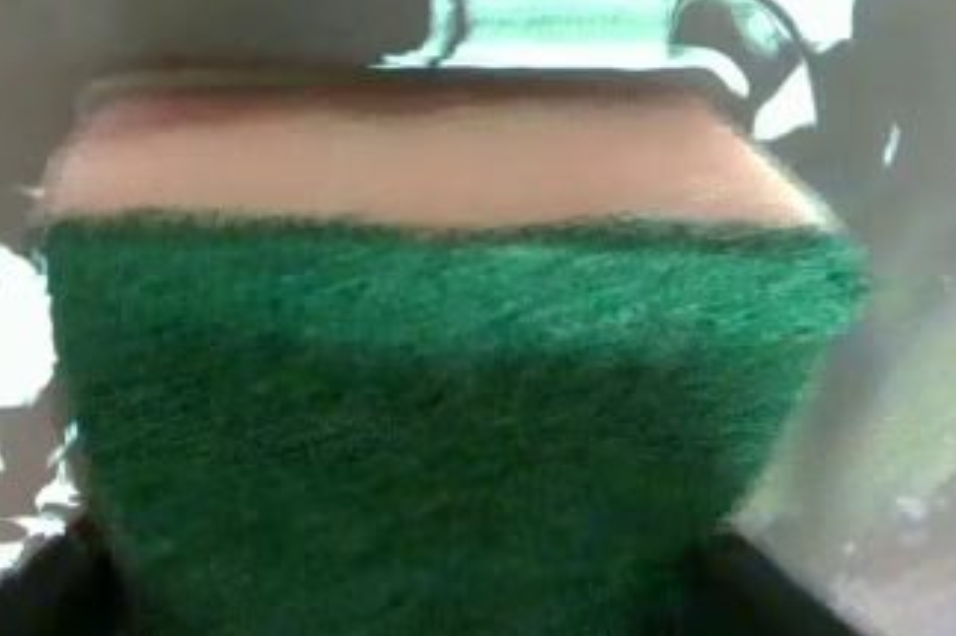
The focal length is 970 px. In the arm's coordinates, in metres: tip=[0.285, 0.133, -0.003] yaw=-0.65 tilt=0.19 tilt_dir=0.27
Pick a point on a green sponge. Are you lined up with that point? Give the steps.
Green sponge: pixel (430, 427)
Where the gripper would land: (392, 535)
Error right in the picture ≈ 0.001 m
Error up in the picture ≈ 0.022 m
Picture right, in the arm's axes = (cos(yaw), sin(yaw)) = (cos(-0.65), sin(-0.65)) = (0.796, -0.605)
Picture up, in the arm's axes = (-sin(yaw), cos(yaw)) = (0.605, 0.796)
Move = error right · picture right + error up · picture up = 0.001 · (0.796, -0.605) + 0.022 · (0.605, 0.796) = (0.014, 0.017) m
Goal = tip + move = (0.285, 0.133) + (0.014, 0.017) = (0.299, 0.150) m
Length of the move = √(0.014² + 0.017²) = 0.022 m
Lined up (within 0.02 m)? 0.022 ≥ 0.02, so no
